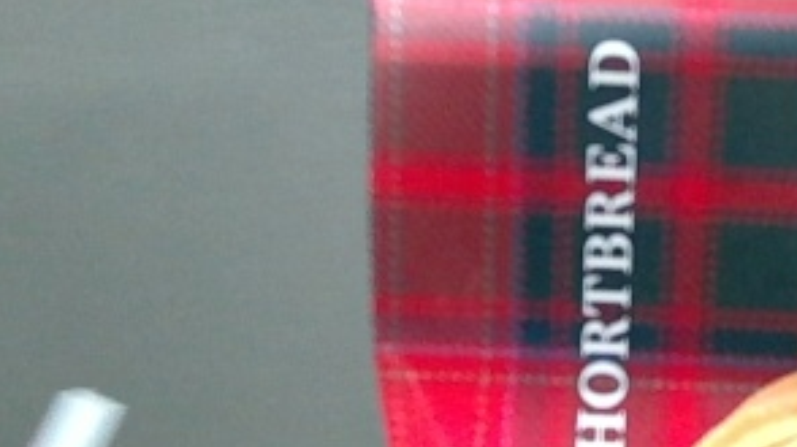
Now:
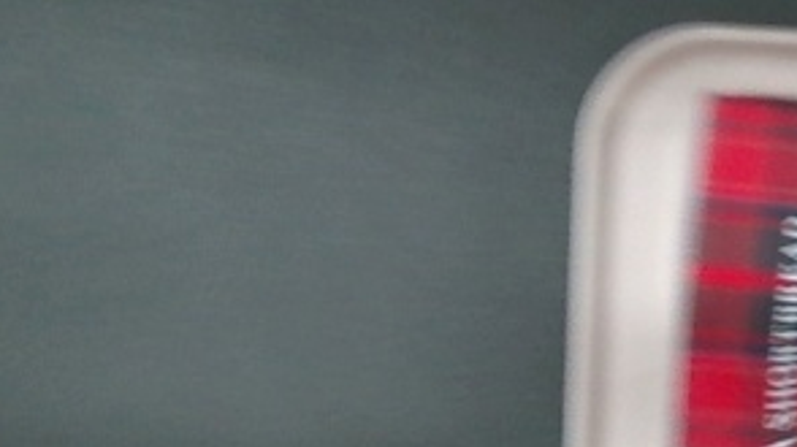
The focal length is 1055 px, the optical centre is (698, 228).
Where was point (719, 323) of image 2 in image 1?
moved
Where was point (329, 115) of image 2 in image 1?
out of view
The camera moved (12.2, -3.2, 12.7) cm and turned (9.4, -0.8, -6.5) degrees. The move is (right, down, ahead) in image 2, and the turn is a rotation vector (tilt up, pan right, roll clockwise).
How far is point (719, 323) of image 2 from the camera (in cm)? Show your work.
In image 1: it moved, so can't triangulate
Depth by eye ≈ 19.3 cm
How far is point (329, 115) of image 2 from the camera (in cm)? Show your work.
In image 1: out of view, so can't triangulate
Depth by eye ≈ 29.9 cm
